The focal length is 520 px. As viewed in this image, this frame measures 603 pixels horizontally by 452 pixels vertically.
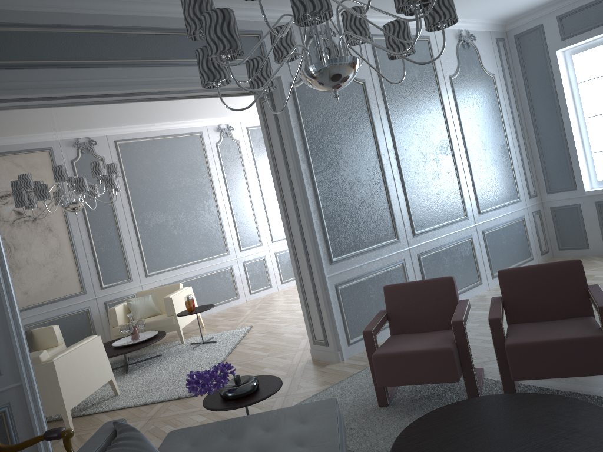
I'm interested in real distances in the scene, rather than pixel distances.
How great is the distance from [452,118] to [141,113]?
3646 mm

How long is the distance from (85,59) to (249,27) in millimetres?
1261

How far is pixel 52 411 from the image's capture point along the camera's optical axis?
3737mm

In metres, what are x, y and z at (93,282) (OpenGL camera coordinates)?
(-2.58, -0.82, -6.48)

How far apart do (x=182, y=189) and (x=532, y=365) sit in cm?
566

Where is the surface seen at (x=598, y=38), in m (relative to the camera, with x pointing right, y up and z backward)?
(3.08, 1.85, -5.42)

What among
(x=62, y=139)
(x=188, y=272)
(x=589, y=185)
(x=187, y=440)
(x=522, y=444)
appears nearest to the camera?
(x=522, y=444)

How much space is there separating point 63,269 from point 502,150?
5266 mm

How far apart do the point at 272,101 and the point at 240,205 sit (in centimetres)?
397

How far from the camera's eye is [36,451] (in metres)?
2.74

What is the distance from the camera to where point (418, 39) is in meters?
5.02

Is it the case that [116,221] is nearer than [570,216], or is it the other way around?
[570,216]

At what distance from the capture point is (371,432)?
2.73m

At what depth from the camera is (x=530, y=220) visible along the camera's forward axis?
585 centimetres

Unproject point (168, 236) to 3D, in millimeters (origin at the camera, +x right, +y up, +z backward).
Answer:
(-1814, -265, -7131)

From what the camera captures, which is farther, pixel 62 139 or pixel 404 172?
pixel 62 139

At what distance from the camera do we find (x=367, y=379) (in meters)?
3.50

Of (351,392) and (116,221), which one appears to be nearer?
(351,392)

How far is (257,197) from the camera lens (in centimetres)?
805

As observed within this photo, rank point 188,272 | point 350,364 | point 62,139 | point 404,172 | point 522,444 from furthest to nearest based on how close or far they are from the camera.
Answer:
point 188,272 > point 62,139 > point 404,172 > point 350,364 > point 522,444

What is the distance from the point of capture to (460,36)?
17.6 feet

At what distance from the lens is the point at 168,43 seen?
345 centimetres

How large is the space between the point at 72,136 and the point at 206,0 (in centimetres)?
535
